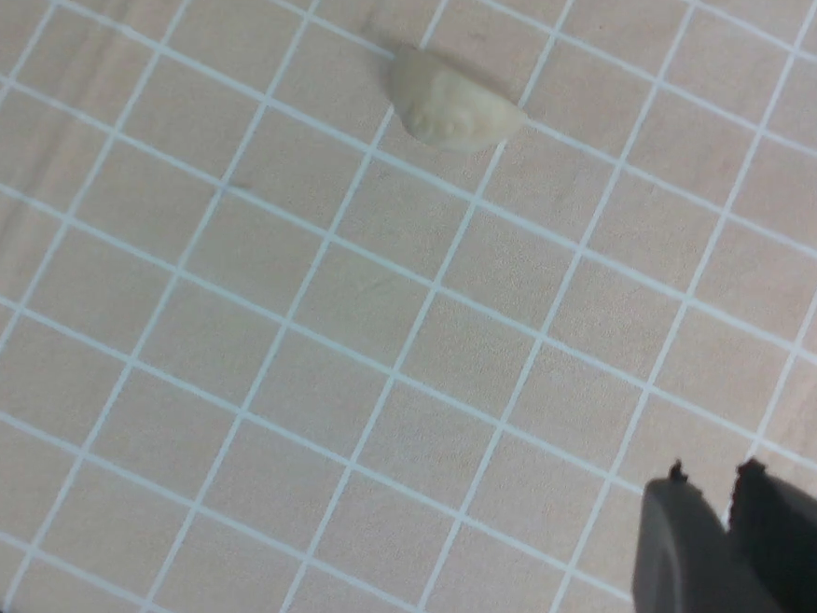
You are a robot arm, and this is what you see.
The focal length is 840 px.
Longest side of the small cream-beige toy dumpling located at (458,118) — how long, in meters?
That's around 0.054 m.
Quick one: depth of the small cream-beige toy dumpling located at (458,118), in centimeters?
Around 34.4 cm.
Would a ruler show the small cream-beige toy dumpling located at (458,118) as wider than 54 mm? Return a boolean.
False
